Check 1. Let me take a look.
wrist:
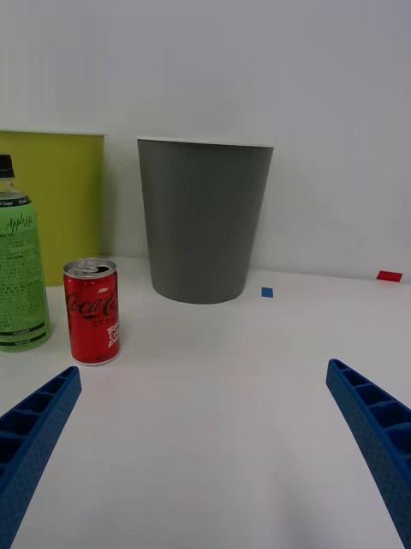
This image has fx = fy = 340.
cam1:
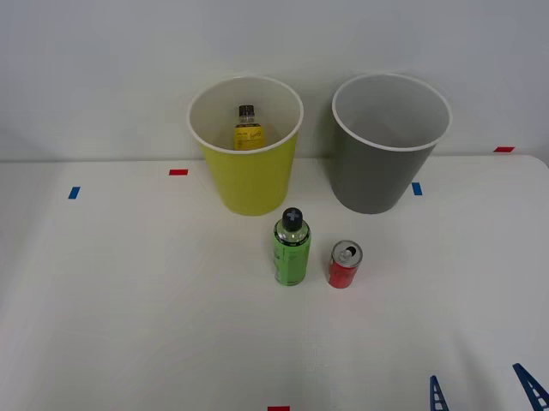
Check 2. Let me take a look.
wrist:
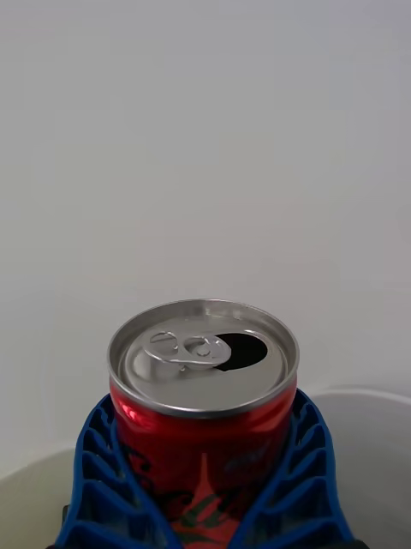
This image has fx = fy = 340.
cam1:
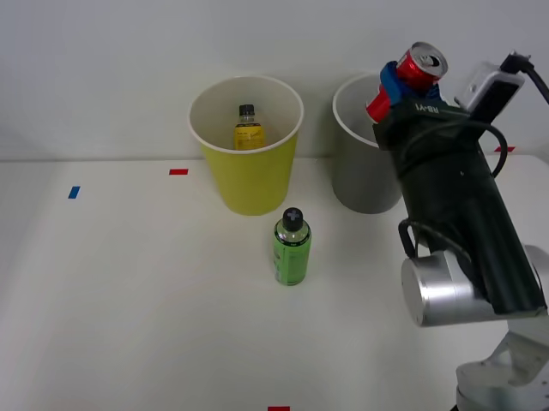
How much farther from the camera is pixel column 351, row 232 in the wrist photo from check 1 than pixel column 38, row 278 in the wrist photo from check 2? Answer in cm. 30.5 cm
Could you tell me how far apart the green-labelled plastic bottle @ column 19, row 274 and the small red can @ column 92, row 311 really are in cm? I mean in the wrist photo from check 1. 8.7 cm
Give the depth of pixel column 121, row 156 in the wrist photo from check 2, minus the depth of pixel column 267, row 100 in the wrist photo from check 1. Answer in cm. -26.1 cm
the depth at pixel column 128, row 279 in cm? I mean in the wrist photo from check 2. 31.6 cm
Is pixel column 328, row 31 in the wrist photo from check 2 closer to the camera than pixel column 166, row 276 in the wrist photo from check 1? Yes
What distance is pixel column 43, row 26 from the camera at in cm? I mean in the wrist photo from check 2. 27.8 cm
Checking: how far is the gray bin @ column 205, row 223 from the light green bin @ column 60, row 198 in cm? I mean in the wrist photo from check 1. 21.8 cm
